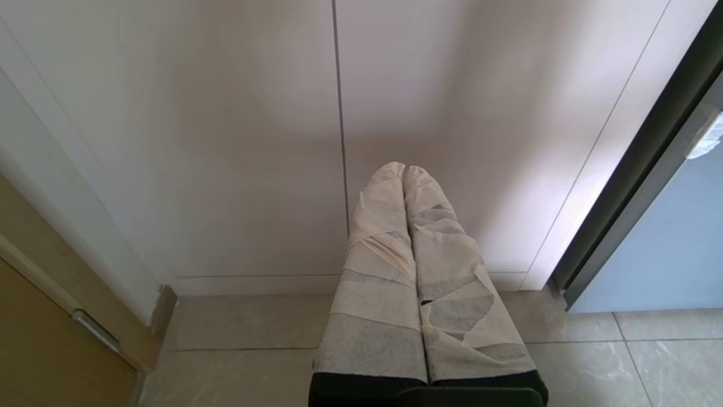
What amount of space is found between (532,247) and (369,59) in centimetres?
65.3

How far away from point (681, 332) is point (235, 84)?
124.0 centimetres

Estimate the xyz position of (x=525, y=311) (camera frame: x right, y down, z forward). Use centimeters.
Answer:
(44.2, 28.9, 117.0)

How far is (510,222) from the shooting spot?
0.968 meters

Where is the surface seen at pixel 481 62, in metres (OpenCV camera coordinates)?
(0.182, -0.214, 0.655)

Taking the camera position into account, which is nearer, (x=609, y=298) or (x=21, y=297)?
(x=21, y=297)

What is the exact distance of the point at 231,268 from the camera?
109.0 centimetres

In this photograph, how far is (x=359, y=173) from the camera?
2.734ft

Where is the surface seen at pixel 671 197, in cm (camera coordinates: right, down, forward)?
(55.9, -1.1, 77.6)

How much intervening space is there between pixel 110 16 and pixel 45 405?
62.6cm

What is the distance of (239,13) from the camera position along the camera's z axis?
23.00 inches

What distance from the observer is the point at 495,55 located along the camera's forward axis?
0.646m

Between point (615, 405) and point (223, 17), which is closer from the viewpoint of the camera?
point (223, 17)

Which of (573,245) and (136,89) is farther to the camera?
(573,245)

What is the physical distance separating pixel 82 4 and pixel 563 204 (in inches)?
35.86

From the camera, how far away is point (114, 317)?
2.945 ft

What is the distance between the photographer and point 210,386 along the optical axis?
104.8 cm

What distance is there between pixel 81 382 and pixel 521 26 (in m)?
0.972

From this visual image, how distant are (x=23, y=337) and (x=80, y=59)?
43.4 centimetres

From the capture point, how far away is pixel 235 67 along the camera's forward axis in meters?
0.648

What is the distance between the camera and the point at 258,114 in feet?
2.353
